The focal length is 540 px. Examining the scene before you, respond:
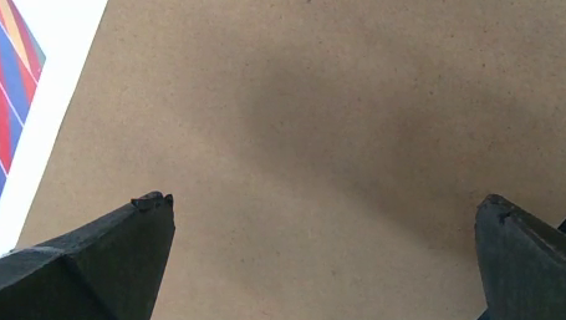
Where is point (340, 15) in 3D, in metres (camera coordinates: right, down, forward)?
(0.017, -0.043, 0.158)

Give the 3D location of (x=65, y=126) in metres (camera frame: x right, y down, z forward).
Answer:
(-0.088, -0.014, 0.232)

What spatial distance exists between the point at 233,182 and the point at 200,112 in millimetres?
27

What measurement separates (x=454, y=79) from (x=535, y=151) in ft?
0.099

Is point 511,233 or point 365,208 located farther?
point 365,208

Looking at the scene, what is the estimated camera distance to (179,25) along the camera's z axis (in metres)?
0.187

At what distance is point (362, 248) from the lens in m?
0.181

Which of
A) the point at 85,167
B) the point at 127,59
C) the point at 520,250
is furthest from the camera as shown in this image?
the point at 85,167

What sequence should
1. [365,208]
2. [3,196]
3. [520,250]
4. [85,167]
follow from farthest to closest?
1. [3,196]
2. [85,167]
3. [365,208]
4. [520,250]

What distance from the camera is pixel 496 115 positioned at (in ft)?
0.474

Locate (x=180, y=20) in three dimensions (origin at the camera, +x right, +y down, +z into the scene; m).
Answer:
(-0.034, -0.047, 0.186)

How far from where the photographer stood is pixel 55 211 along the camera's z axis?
0.254 m

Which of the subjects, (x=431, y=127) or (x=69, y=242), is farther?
(x=431, y=127)

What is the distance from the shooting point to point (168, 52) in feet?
0.635

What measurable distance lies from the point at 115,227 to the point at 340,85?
0.260 feet

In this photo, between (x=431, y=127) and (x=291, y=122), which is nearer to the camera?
(x=431, y=127)

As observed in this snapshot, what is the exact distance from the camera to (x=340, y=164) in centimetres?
17.5

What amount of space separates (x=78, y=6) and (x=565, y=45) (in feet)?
0.551

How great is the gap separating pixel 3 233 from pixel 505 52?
24.8 centimetres

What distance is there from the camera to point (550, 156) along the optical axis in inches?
5.55

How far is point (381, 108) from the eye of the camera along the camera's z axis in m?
0.161

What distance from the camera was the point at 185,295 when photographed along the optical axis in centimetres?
23.1

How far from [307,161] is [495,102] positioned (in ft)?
0.211
